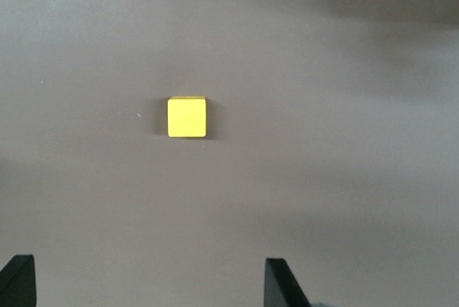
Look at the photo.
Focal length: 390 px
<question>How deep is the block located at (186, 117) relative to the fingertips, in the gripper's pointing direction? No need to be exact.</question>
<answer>35 centimeters along the approach axis.</answer>
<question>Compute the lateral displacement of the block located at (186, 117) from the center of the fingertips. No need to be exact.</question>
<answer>About 2 centimeters to the right.</answer>
